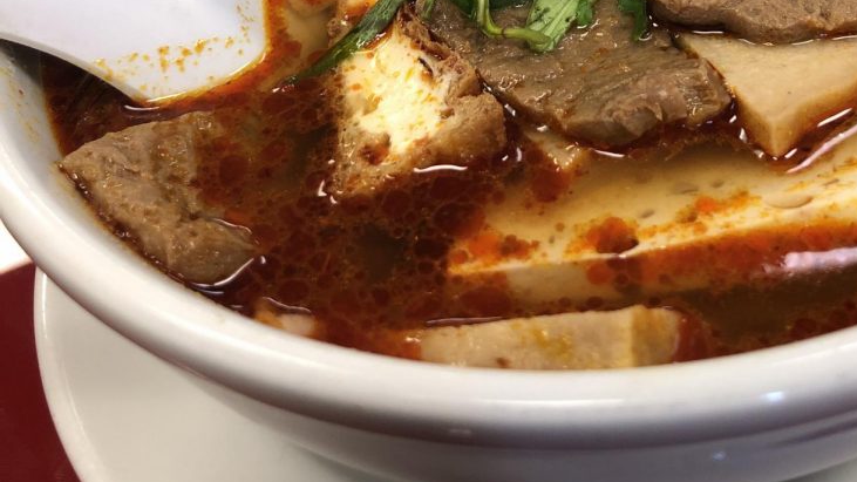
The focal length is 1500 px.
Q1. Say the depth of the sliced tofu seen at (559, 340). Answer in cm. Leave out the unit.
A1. 25.3

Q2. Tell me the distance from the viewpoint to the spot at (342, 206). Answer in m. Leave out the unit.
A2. 0.283

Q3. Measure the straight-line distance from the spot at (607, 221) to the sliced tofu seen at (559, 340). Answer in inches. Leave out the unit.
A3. 1.2

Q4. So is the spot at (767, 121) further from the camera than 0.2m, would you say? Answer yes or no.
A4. Yes.

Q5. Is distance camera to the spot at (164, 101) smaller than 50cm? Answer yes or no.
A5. Yes.

